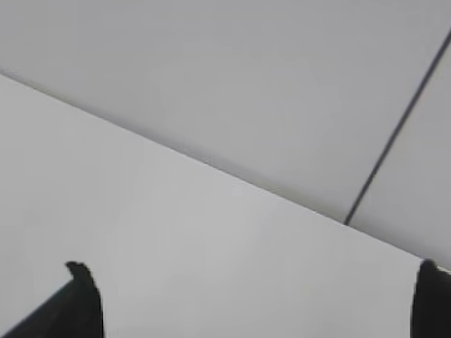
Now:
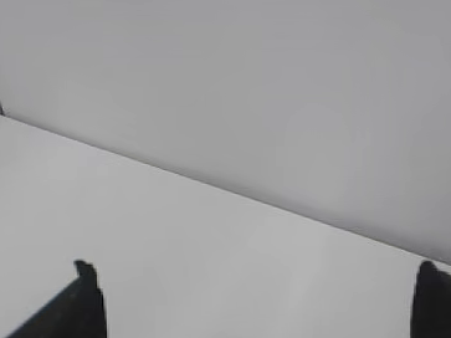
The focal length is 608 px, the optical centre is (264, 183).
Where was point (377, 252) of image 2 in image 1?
[257, 197]
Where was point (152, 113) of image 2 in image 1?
[64, 48]
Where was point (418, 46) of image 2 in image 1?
[308, 14]
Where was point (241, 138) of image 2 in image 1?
[147, 81]
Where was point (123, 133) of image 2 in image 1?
[32, 65]
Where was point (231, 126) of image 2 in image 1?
[139, 68]
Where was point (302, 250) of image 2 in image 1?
[192, 188]
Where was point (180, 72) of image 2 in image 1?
[97, 11]
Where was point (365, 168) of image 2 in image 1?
[255, 119]
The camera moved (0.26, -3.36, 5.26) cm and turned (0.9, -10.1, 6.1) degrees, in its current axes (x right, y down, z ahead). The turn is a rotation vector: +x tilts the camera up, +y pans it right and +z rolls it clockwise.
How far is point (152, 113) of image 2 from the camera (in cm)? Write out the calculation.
In image 1: (64, 48)
Lens distortion: small
Without the rotation = (64, 48) rotated by (-0.9, 10.1, -6.1) degrees = (166, 79)
Disparity in y = 79 - 113 = -34 px
Pixels from centre = 79 - 183 = -104 px
Depth = (focal length * move down - pixels from centre * move ahead) / disparity = (608 * (-3.36) - (-104) * 5.26) / (-34) = (-2042.88 - (-547.04)) / (-34) = -1495.84 / (-34) = 44.0 cm
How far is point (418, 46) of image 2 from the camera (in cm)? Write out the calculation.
In image 1: (308, 14)
Lens distortion: small
Without the rotation = (308, 14) rotated by (-0.9, 10.1, -6.1) degrees = (399, 10)
Disparity in y = 10 - 46 = -36 px
Pixels from centre = 10 - 183 = -173 px
Depth = (focal length * move down - pixels from centre * move ahead) / disparity = (608 * (-3.36) - (-173) * 5.26) / (-36) = (-2042.88 - (-909.98)) / (-36) = -1132.9 / (-36) = 31.5 cm
